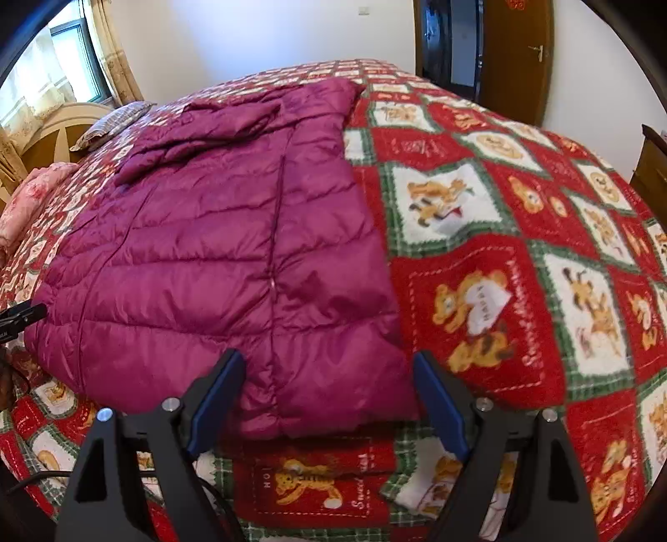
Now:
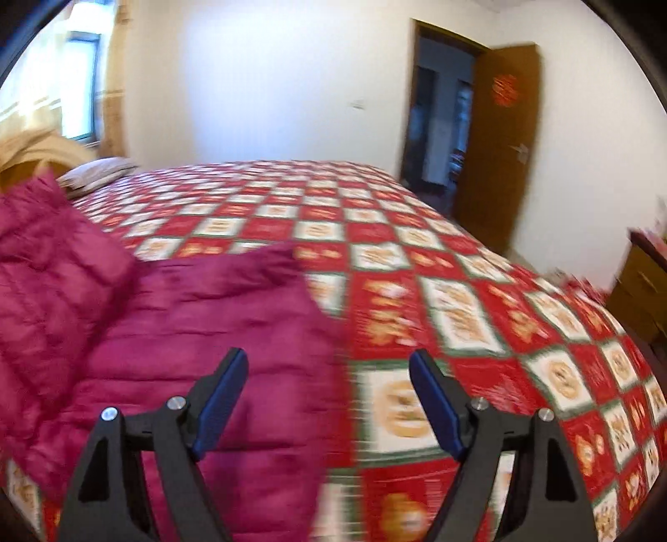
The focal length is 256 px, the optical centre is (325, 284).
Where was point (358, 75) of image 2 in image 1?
out of view
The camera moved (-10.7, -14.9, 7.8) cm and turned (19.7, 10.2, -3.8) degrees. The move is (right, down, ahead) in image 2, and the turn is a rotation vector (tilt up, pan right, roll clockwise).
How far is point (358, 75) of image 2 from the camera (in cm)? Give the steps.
In image 1: out of view, so can't triangulate
Depth ≈ 166.1 cm
